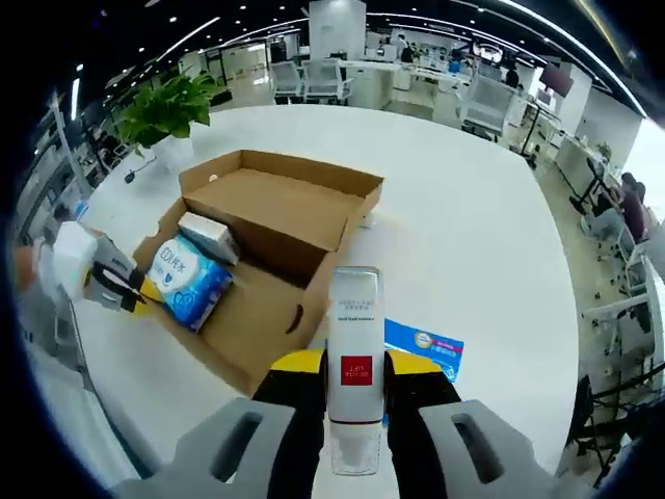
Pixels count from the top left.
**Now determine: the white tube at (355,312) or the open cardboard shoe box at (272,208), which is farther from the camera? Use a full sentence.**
From the camera's viewpoint, the farther of the white tube at (355,312) and the open cardboard shoe box at (272,208) is the open cardboard shoe box.

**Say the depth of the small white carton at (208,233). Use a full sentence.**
The camera sees the small white carton at (208,233) at a depth of 262 millimeters.

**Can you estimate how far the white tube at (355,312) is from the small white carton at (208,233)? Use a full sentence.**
The vector from the small white carton at (208,233) to the white tube at (355,312) has a length of 261 millimeters.

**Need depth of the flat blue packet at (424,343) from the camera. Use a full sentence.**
The distance between the lens and the flat blue packet at (424,343) is 185 millimeters.

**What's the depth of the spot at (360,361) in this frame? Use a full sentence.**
The camera is separated from the spot at (360,361) by 97 millimeters.

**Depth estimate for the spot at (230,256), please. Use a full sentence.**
The distance from the camera to the spot at (230,256) is 288 millimeters.

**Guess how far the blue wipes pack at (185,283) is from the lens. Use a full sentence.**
Seen from the camera, the blue wipes pack at (185,283) lies at a depth of 221 millimeters.

